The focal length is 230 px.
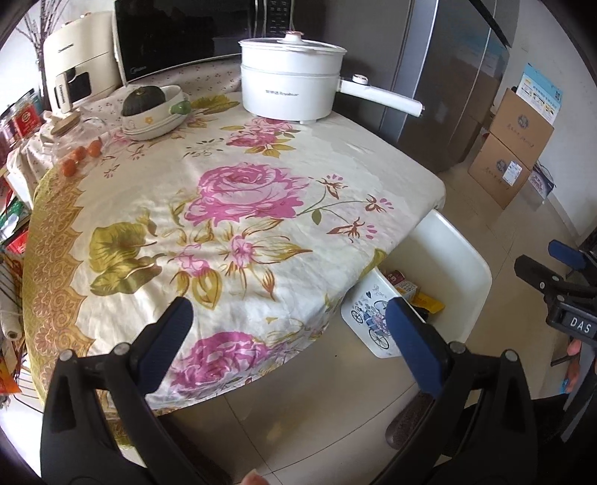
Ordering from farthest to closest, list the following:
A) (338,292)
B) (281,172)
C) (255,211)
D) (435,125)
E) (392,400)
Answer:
(435,125)
(392,400)
(281,172)
(255,211)
(338,292)

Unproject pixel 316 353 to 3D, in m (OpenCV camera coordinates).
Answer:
(0.063, 0.270, 0.469)

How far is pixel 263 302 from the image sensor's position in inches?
8.74

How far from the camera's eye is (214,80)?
510 mm

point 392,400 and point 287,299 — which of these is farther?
point 392,400

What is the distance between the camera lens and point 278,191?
0.318m

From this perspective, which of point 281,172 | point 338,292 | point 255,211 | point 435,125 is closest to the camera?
point 338,292

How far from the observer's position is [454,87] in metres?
0.452

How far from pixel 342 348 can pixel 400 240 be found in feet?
1.063

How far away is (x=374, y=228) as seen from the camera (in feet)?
0.944

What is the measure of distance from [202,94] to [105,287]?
0.559 m

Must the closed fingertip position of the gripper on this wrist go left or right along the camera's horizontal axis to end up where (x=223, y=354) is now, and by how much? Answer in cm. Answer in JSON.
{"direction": "left", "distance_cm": 6.6}

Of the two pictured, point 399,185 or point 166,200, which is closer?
point 166,200

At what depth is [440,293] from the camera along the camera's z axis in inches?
17.45

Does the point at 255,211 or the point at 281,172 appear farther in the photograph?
the point at 281,172

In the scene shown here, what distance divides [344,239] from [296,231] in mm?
60

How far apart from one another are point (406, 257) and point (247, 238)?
408 millimetres

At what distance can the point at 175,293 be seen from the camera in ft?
0.728

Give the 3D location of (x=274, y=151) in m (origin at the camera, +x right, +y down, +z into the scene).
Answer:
(-0.025, -0.145, 0.382)

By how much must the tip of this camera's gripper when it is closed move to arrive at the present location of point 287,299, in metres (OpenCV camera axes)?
(-0.001, 0.030, 0.095)

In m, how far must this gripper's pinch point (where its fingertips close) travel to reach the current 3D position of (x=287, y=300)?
0.099

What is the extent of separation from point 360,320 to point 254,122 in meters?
0.478

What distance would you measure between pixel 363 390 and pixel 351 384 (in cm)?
3.6

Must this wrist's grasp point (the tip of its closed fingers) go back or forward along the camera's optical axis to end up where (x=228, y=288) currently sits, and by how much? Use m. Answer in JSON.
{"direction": "forward", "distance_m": 0.102}

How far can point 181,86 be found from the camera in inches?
18.32

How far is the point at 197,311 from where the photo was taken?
0.699ft

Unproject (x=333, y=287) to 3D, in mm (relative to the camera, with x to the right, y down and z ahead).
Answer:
(47, 55, 235)
